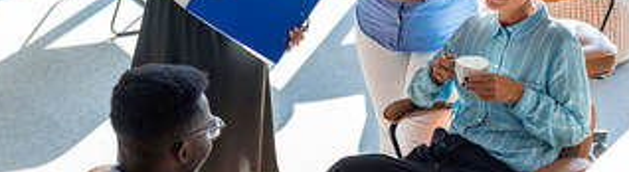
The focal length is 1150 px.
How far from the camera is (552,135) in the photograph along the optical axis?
2.74 metres

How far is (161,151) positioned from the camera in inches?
79.9

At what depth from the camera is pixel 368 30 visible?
339 cm

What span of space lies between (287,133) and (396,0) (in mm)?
1478

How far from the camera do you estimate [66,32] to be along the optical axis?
5723 mm

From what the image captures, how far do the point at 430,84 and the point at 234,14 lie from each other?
0.54 metres

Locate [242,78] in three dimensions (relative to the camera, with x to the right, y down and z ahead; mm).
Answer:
(-191, -21, 3084)

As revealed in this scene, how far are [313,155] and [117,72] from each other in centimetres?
124

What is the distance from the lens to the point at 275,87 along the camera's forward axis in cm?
511

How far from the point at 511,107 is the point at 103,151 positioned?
2031mm

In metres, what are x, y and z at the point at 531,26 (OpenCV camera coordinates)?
(0.53, -0.15, 2.81)

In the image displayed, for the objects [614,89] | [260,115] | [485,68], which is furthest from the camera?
[614,89]

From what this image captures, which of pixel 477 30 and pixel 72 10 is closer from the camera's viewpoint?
pixel 477 30

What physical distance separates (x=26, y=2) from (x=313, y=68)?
5.65 ft

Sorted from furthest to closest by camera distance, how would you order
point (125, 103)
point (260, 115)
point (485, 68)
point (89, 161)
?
point (89, 161) > point (260, 115) > point (485, 68) > point (125, 103)

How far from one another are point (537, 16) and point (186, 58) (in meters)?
0.91

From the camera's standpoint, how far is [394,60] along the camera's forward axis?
3.35 m

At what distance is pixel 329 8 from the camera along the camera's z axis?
623 centimetres

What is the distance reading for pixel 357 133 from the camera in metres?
4.61

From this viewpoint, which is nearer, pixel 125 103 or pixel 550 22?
pixel 125 103

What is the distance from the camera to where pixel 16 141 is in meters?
4.43

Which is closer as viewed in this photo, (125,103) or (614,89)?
(125,103)

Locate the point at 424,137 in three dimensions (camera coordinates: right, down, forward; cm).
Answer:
(32, 15, 336)
